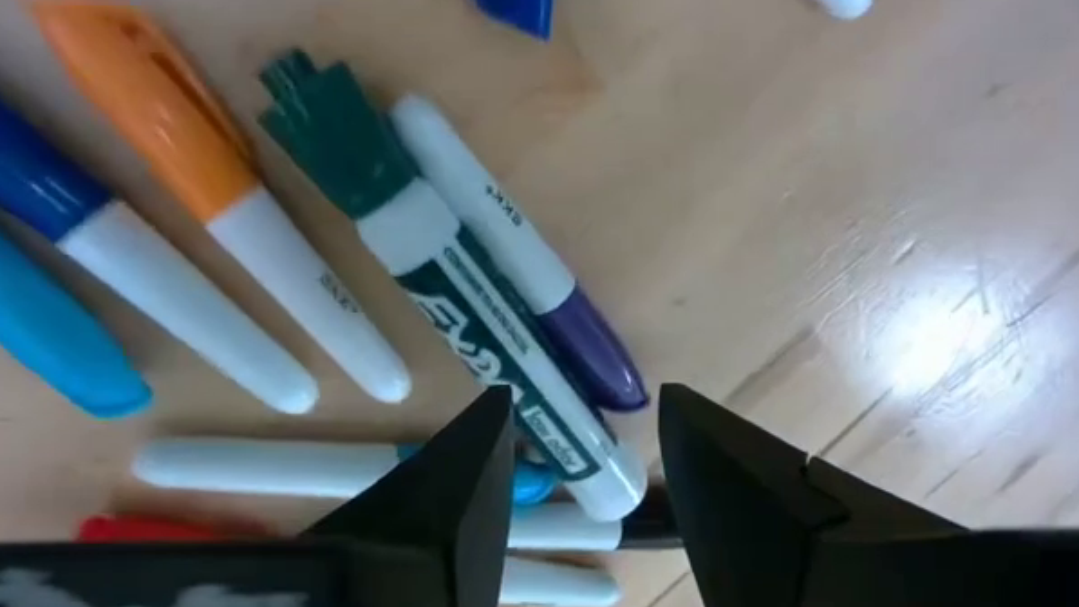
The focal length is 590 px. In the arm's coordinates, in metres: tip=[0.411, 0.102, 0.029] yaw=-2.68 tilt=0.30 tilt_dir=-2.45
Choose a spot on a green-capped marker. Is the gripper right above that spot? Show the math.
Green-capped marker: pixel (456, 320)
Spot straight below the gripper: (565, 375)
Offset right in the picture ~ -0.024 m
Offset up in the picture ~ 0.015 m
Picture right, in the arm's axes = (cos(yaw), sin(yaw)) = (cos(-2.68), sin(-2.68)) = (-0.895, -0.445)
Picture up, in the arm's axes = (-sin(yaw), cos(yaw)) = (0.445, -0.895)
Move = offset right * picture right + offset up * picture up = -0.024 * (-0.895, -0.445) + 0.015 * (0.445, -0.895) = (0.028, -0.003) m
New position = tip + move = (0.411, 0.102) + (0.028, -0.003) = (0.439, 0.099) m
Distance to move = sqrt(0.028**2 + (-0.003)**2) = 0.028 m
Lined up (within 0.02 m)? 0.028 >= 0.02, so no
